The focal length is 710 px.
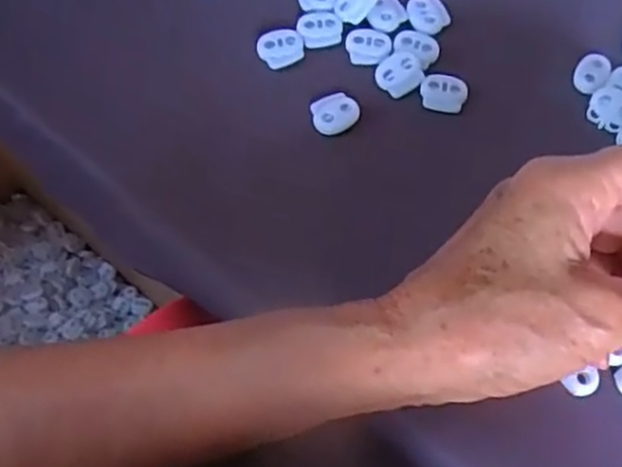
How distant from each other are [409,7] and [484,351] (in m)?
0.21

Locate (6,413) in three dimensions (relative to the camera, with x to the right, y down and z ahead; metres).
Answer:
(-0.101, 0.059, 0.239)

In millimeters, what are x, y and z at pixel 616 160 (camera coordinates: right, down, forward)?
(104, -25, 237)

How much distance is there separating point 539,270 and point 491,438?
0.10 meters

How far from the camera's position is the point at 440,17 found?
353 millimetres

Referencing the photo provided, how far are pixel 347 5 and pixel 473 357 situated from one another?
0.685 ft

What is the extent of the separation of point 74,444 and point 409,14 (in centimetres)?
24.9

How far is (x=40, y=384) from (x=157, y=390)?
43mm

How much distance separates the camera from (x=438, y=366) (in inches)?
8.54

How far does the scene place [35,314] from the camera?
2.463 feet

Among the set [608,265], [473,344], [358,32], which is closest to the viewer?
[473,344]

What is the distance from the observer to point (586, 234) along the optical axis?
0.23 m

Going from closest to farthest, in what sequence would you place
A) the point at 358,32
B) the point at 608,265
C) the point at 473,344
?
the point at 473,344
the point at 608,265
the point at 358,32

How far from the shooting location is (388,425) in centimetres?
28.6

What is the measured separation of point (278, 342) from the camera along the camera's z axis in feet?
0.74

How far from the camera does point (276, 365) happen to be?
0.22m

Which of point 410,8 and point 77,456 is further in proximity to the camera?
point 410,8

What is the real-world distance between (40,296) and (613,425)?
0.63 m

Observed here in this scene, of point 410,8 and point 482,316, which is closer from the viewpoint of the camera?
point 482,316

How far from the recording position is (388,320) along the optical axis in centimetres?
22.2

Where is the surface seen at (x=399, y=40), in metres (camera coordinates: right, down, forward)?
(0.044, -0.095, 0.347)

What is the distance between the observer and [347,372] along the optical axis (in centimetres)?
21.9
